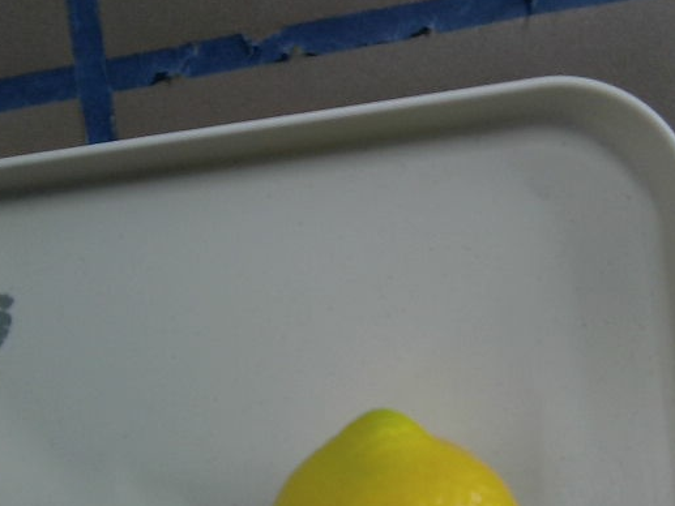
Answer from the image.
the spot at pixel (x=323, y=241) camera depth:
7 inches
the spot at pixel (x=231, y=368) camera depth:
7 inches
the spot at pixel (x=477, y=343) camera depth:
6 inches
the spot at pixel (x=594, y=283) camera depth:
6 inches
the spot at pixel (x=516, y=458) camera depth:
6 inches
the spot at pixel (x=444, y=431) camera depth:
6 inches
